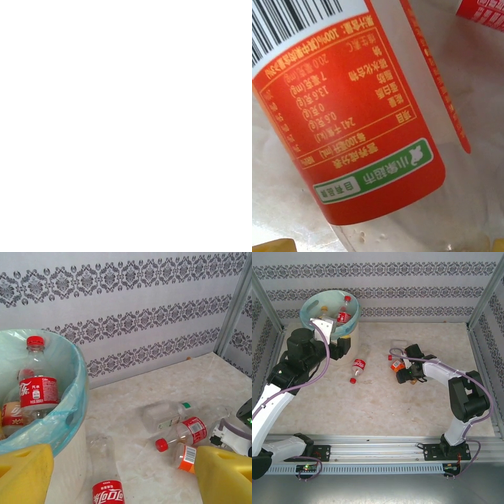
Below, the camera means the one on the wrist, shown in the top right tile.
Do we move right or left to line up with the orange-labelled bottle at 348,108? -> Left
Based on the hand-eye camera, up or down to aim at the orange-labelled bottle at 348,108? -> Up
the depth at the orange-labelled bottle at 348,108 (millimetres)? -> 62 millimeters
